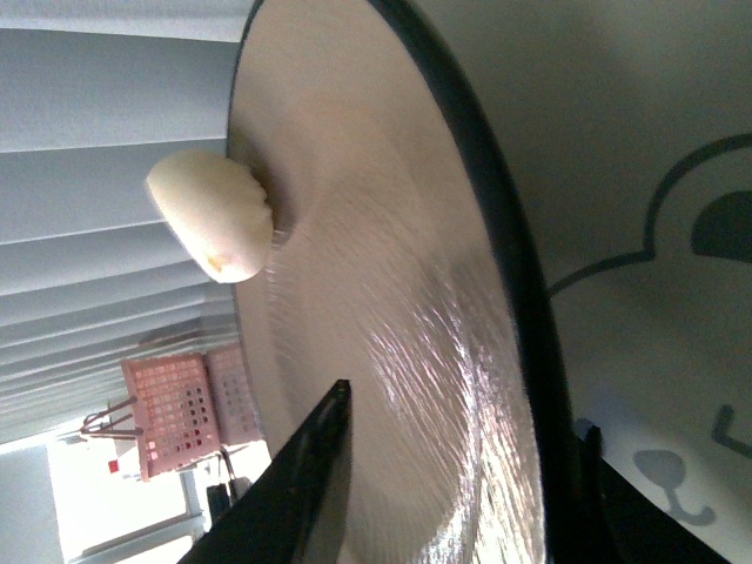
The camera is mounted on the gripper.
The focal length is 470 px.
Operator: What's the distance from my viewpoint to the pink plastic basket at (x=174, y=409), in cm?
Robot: 98.3
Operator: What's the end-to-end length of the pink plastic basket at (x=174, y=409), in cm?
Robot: 23.2
